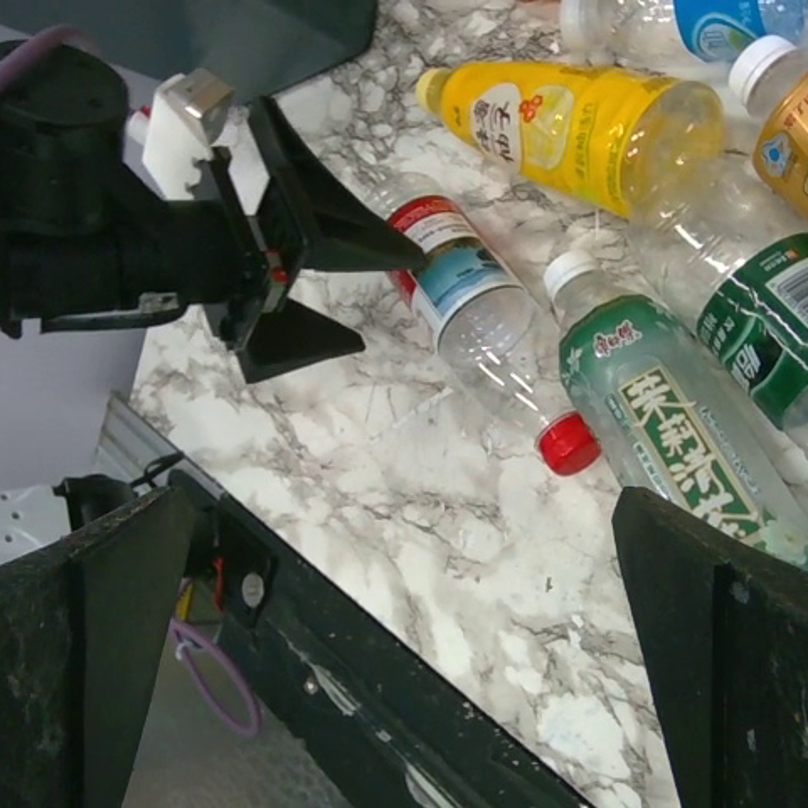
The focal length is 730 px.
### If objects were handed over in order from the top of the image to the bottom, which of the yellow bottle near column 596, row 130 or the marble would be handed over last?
The marble

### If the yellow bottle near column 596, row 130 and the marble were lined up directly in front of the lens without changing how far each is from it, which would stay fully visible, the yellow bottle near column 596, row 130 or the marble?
The yellow bottle

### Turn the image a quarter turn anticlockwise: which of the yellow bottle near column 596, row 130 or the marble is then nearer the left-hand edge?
The yellow bottle

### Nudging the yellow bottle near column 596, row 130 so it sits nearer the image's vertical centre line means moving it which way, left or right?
Left

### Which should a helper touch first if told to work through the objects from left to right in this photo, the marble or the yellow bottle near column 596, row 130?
The marble

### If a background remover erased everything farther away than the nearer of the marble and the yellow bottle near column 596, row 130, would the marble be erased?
Yes

